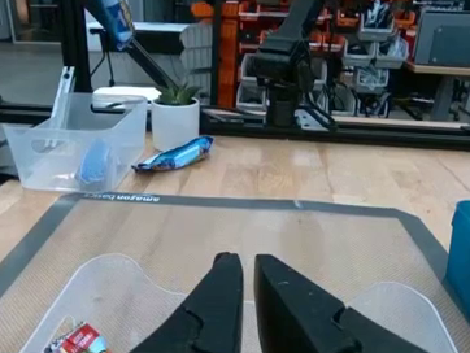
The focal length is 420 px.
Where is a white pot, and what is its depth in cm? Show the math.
Pixel: (174, 118)
Edges: (152, 124), (199, 124)
Apparent size = 199 − 152 = 47 px
Actual size ≈ 7.4 cm
Distance = focal length × actual size ÷ apparent size = 420 × 7.4 ÷ 47 = 66.1 cm
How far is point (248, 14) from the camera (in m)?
2.31
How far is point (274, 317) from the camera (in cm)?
8.1
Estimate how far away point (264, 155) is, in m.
0.67
